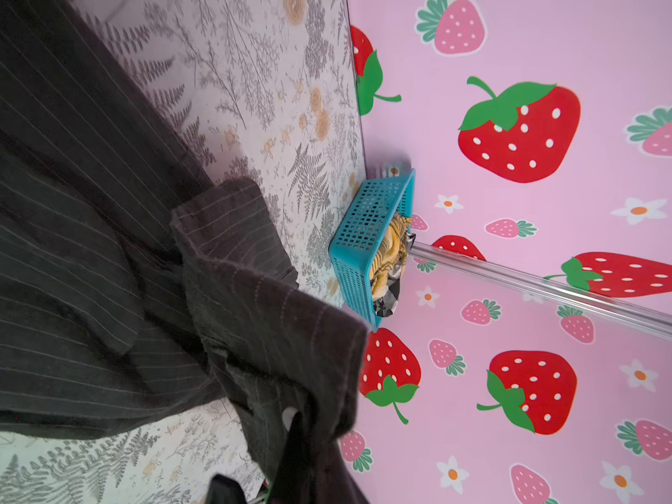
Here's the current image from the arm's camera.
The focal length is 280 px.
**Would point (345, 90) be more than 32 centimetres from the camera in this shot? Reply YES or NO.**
YES

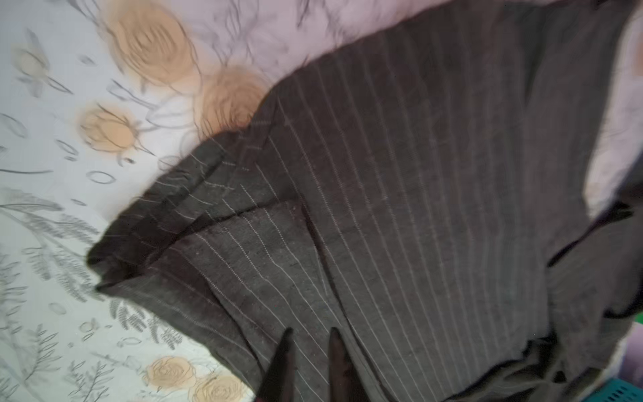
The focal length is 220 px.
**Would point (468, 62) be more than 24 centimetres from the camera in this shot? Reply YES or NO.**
NO

